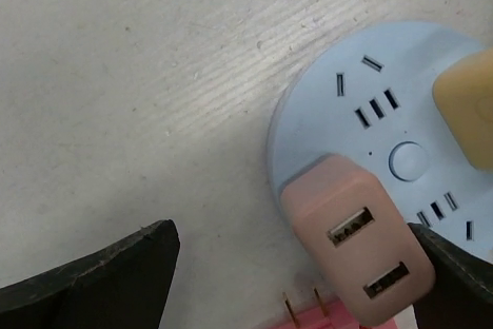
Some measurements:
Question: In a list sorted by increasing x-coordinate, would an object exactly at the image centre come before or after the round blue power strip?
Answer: Before.

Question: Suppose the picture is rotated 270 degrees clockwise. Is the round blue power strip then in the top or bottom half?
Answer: Top.

